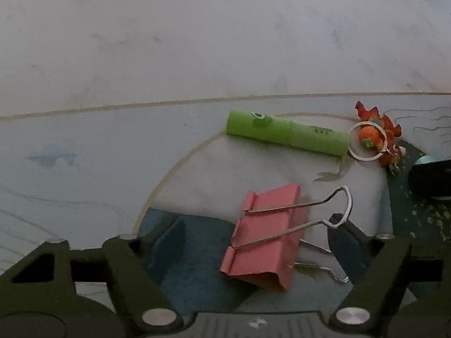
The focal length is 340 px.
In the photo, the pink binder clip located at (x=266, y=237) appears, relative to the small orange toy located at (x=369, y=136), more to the left.
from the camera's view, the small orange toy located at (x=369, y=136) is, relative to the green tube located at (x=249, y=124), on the right.
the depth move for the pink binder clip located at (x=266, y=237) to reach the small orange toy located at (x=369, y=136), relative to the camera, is farther
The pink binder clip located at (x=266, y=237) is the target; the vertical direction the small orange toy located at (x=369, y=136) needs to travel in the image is down.
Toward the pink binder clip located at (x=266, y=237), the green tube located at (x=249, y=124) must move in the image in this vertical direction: down.
